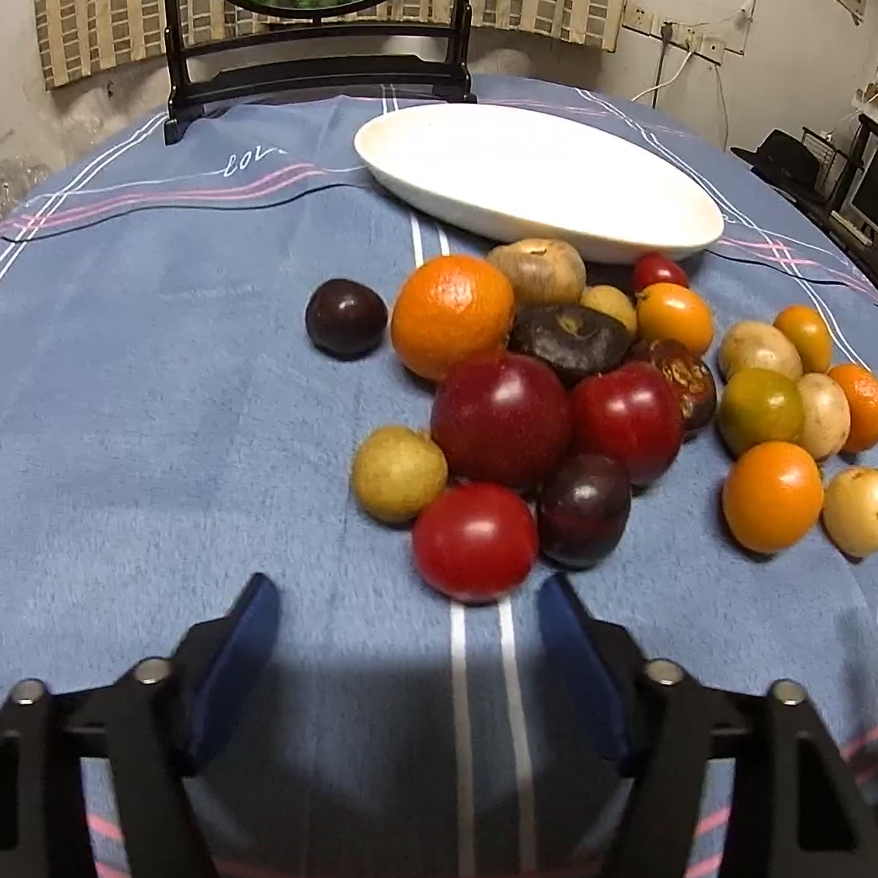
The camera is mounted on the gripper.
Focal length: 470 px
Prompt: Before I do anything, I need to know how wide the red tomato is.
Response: 32 mm

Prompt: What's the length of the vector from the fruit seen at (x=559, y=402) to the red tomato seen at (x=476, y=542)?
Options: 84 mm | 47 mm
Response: 47 mm

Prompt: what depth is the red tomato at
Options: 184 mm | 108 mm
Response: 108 mm

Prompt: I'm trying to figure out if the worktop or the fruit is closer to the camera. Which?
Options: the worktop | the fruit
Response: the fruit

